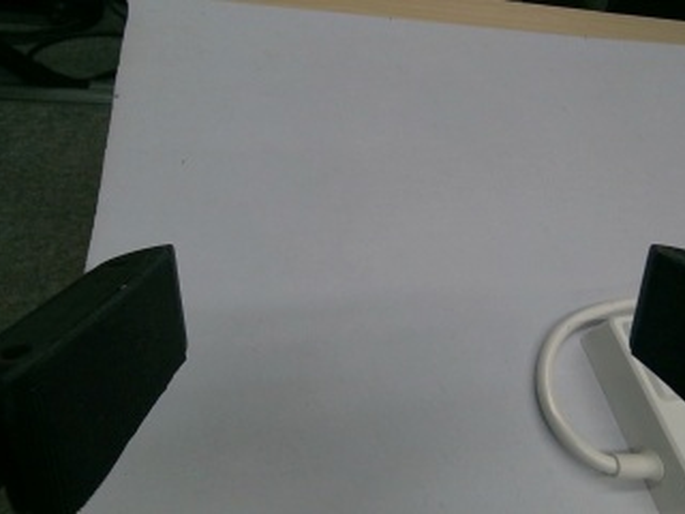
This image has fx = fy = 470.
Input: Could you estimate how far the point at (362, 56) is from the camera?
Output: 34.9 cm.
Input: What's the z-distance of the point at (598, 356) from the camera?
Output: 22.5 cm.
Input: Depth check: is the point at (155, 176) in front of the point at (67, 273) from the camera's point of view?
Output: Yes.
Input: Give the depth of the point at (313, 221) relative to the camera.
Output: 25.9 cm.
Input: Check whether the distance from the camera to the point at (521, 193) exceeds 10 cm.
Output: Yes.
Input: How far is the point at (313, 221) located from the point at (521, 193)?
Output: 13.8 cm.
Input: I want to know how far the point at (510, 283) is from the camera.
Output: 25.2 cm.
